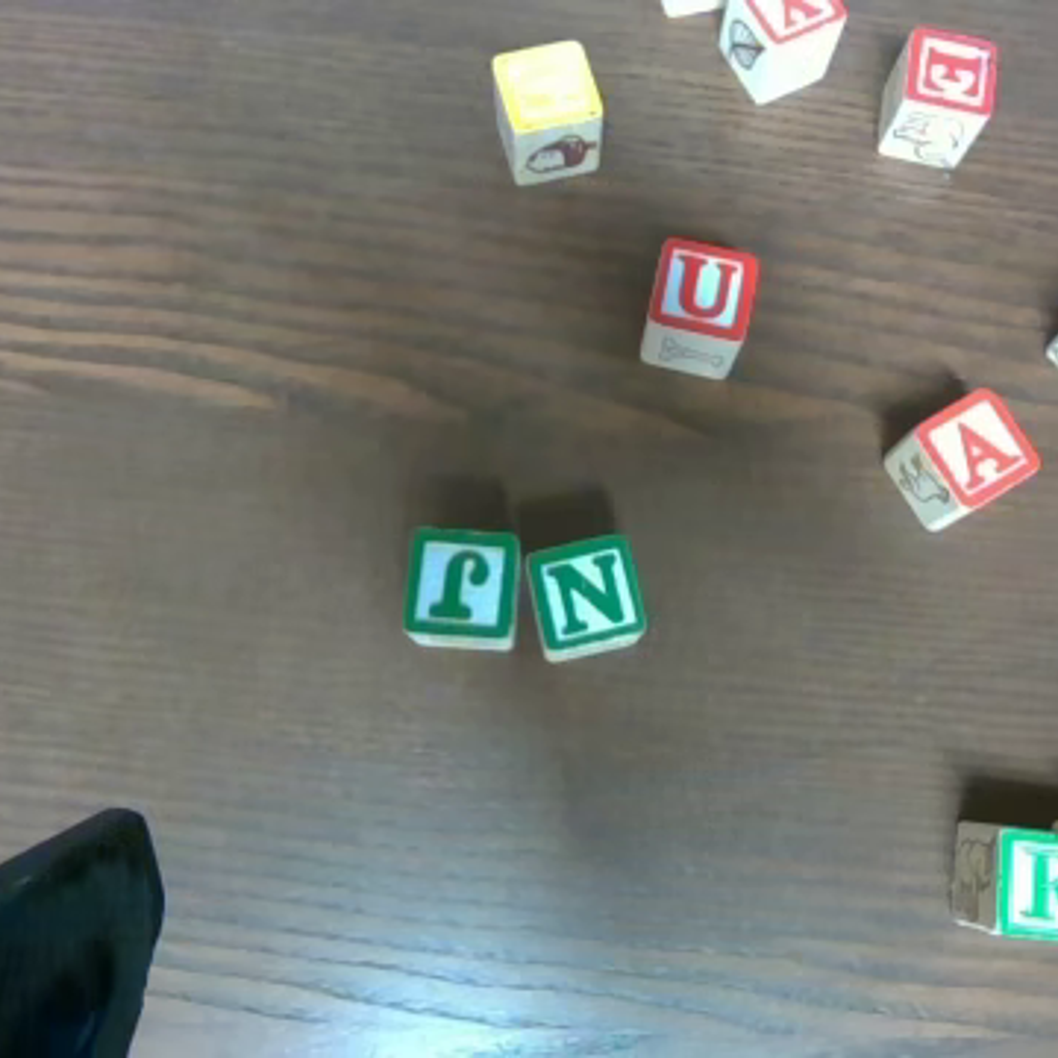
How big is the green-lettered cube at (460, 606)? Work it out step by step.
Actual size ≈ 3.2 cm
Edges: (457, 648), (466, 534)
Apparent size = sqrt((466 - 457)^2 + (648 - 534)^2) = 114 px
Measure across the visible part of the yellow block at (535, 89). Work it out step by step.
Actual size ≈ 2.9 cm
Edges: (503, 97), (592, 77)
Apparent size = sqrt((592 - 503)^2 + (97 - 77)^2) = 91 px
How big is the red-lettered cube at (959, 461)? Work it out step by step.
Actual size ≈ 3.8 cm
Edges: (907, 496), (1014, 425)
Apparent size = sqrt((1014 - 907)^2 + (496 - 425)^2) = 128 px
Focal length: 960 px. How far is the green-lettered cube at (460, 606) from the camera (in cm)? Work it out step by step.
Depth = focal length * actual size / apparent size = 960 * 3.2 / 114 = 26.9 cm
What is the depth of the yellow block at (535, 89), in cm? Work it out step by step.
Depth = focal length * actual size / apparent size = 960 * 2.9 / 91 = 30.6 cm
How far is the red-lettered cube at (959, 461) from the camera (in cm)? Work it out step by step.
Depth = focal length * actual size / apparent size = 960 * 3.8 / 128 = 28.5 cm
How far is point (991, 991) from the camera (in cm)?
28.1
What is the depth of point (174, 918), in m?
0.270
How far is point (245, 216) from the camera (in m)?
0.319
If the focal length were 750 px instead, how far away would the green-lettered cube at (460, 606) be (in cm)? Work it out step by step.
Depth = focal length * actual size / apparent size = 750 * 3.2 / 114 = 21.1 cm
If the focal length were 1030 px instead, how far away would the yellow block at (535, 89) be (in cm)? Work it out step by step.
Depth = focal length * actual size / apparent size = 1030 * 2.9 / 91 = 32.8 cm
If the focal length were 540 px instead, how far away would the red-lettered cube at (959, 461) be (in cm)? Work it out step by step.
Depth = focal length * actual size / apparent size = 540 * 3.8 / 128 = 16.0 cm
